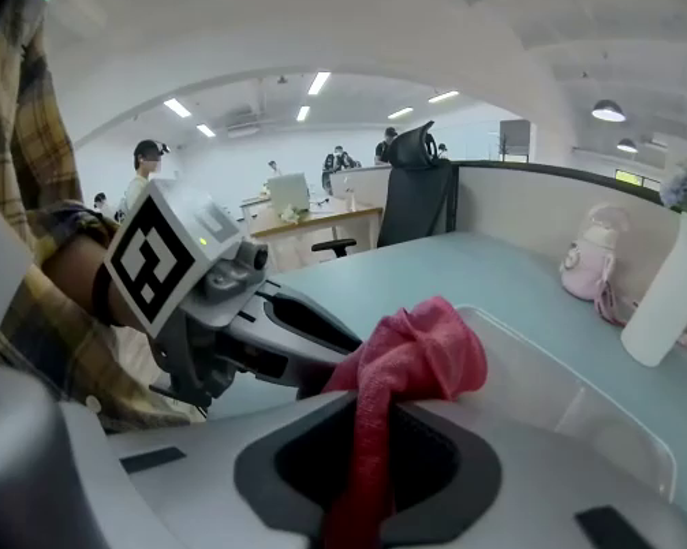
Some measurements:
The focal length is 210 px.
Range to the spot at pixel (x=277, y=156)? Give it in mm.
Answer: 4752 mm
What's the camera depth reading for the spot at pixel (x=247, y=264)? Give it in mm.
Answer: 156 mm
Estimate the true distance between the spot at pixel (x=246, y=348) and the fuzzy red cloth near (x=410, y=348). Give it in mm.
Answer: 103 mm
